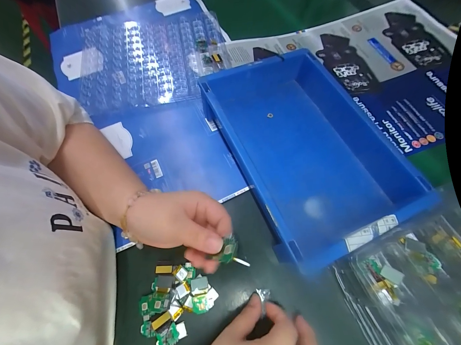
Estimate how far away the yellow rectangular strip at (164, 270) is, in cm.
26.7
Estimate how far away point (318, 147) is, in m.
0.277
